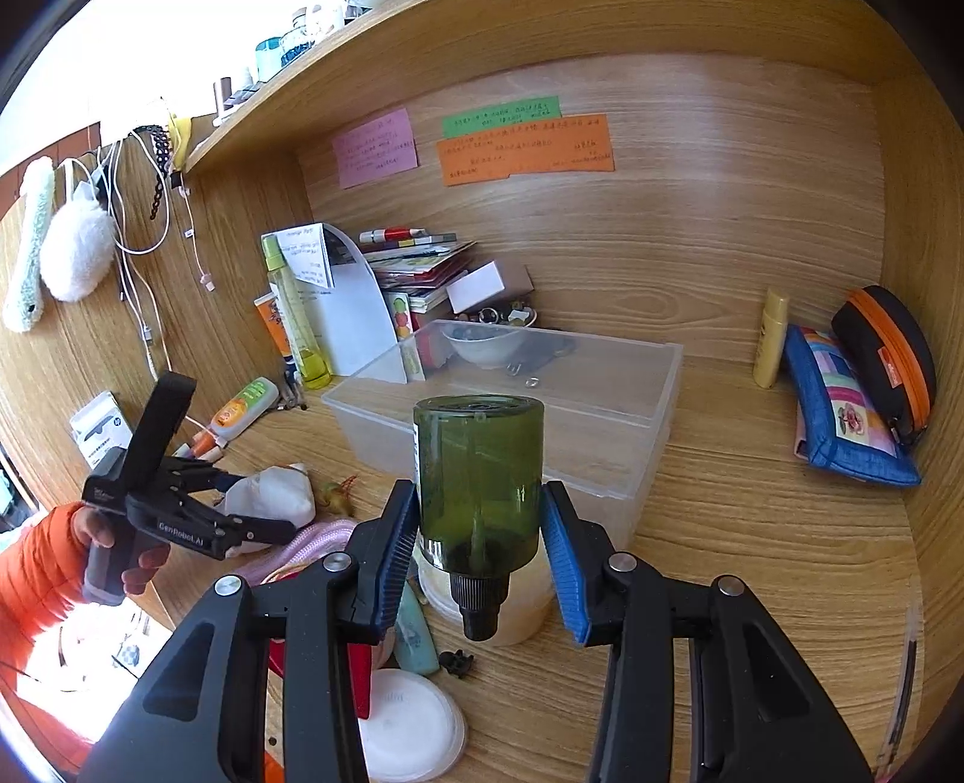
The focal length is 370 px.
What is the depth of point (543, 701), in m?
0.145
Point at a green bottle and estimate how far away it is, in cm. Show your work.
Pixel: (478, 475)
Opposite edges: (420, 517), (539, 517)
Span in the image = 539 − 420 = 119 px
Physical span ≈ 3.5 cm
Depth = focal length × physical span / span in the image = 370 × 3.5 / 119 = 10.9 cm
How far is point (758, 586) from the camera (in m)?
0.160
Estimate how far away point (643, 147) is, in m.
0.282
